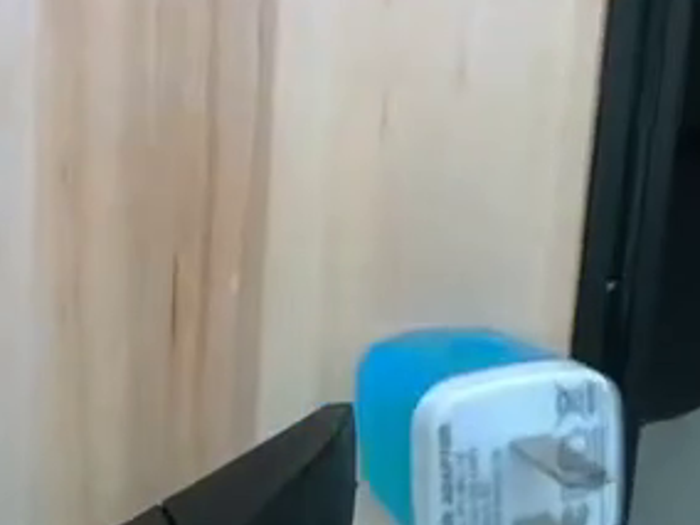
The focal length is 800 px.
### What's the distance from my viewpoint to the blue-and-white plug at column 484, row 462? (Unit: metres) Roughly is fine.
0.12 meters or so.

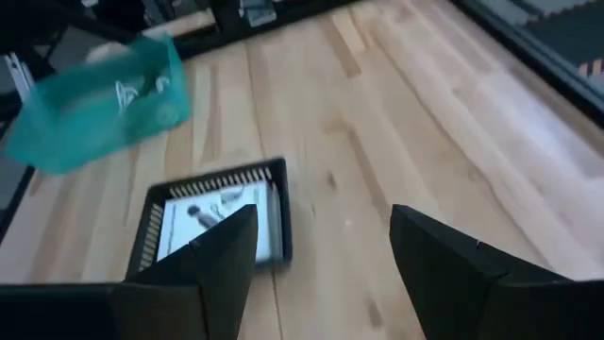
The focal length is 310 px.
### What's the distance from my viewpoint to the white printed card at column 216, row 204? (Unit: metres) Roughly is fine.
0.32 meters or so.

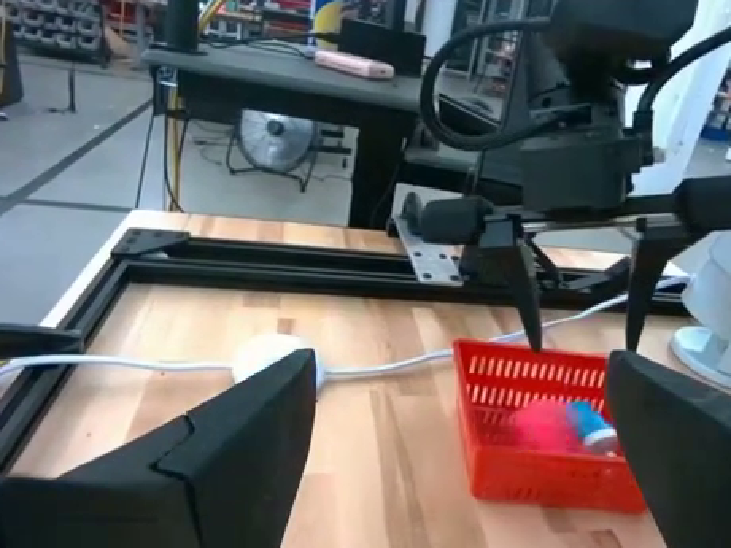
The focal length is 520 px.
### What's the distance from my viewpoint to the spot at column 18, row 108? (Unit: metres) Roughly is fine.
4.21 meters or so.

